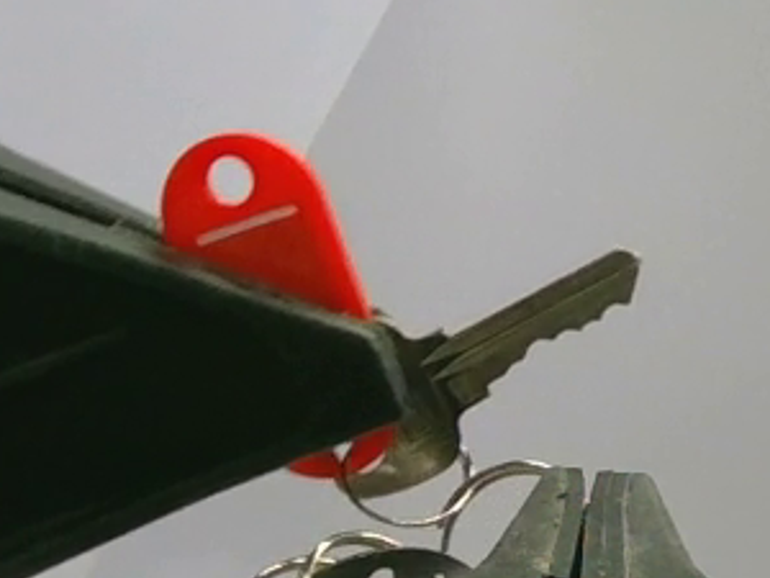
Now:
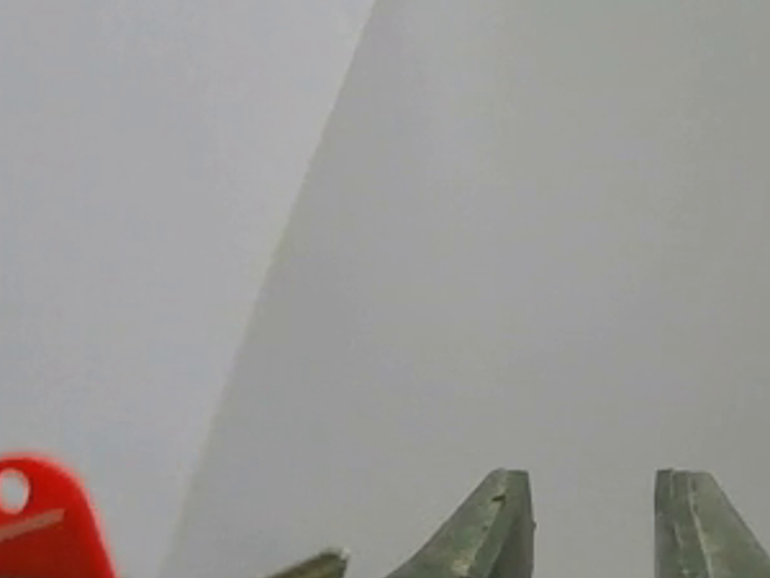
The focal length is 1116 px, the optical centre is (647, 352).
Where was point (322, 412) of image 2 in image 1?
hidden
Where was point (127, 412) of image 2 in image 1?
hidden
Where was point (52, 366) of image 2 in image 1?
hidden
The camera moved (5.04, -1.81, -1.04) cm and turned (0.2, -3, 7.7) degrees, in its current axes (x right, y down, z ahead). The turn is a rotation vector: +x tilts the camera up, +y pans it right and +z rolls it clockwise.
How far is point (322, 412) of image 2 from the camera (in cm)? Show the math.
Same point in image 1: hidden, so can't triangulate
Depth ≈ 88.5 cm
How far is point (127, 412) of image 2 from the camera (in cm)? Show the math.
Same point in image 1: hidden, so can't triangulate
Depth ≈ 83.6 cm
